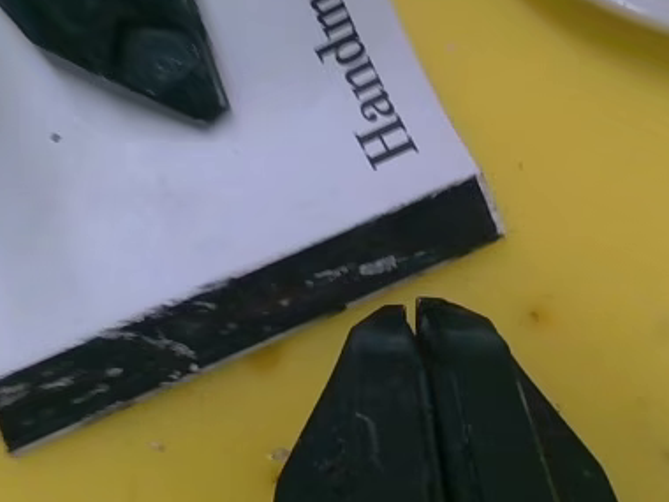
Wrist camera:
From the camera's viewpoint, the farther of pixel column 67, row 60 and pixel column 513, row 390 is pixel column 67, row 60.
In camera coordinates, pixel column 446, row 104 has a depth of 12.2 centimetres.
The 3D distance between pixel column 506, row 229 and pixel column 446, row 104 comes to 2.6 centimetres.
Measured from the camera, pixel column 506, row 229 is 11.3 centimetres away.
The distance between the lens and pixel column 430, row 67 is 12.5 centimetres.
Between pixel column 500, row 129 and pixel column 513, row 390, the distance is 6.0 centimetres.
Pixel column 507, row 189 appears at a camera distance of 11.6 centimetres.
